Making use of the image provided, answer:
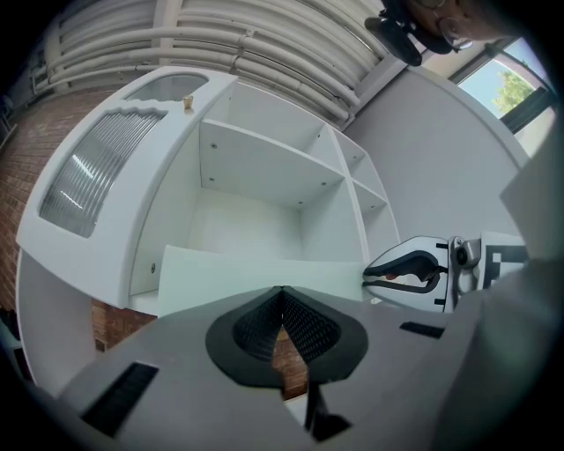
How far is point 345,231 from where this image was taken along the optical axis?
0.328 m

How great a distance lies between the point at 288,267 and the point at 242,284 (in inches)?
1.84

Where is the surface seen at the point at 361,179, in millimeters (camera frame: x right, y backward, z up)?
(408, -609, 231)

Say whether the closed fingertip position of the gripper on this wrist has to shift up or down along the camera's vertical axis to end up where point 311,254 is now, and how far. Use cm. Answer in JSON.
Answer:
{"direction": "down", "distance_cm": 5.0}

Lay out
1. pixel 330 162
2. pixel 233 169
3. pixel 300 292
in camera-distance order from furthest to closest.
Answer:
pixel 330 162 → pixel 233 169 → pixel 300 292

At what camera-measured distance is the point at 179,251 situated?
0.104m

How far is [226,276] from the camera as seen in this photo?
0.110m

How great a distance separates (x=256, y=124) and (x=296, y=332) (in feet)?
2.176

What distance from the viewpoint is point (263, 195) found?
45.4 centimetres

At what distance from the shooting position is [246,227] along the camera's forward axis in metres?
0.430

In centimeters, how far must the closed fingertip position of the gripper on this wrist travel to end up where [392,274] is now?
15.4

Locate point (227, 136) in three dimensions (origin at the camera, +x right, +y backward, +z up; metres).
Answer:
(-0.116, -0.240, 0.186)

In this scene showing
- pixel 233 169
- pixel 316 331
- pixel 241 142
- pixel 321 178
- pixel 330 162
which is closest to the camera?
pixel 316 331

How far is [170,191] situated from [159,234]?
7.1 cm

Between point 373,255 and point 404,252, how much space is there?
439 mm

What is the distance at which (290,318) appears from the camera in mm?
90

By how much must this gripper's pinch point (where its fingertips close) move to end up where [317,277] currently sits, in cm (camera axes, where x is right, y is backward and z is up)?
(3.0, -2.6, -0.6)

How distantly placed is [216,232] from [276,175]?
0.808ft

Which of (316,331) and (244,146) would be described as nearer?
(316,331)

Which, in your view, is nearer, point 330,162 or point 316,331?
point 316,331

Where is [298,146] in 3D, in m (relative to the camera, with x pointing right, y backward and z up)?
(0.076, -0.595, 0.379)

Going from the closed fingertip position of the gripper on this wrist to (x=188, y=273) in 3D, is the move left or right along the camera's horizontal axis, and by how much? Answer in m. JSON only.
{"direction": "left", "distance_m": 0.094}

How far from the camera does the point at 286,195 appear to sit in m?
0.455

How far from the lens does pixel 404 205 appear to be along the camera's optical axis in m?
0.677

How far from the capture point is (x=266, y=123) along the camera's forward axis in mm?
488

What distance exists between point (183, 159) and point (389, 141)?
1.295 m

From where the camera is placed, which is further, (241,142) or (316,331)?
(241,142)
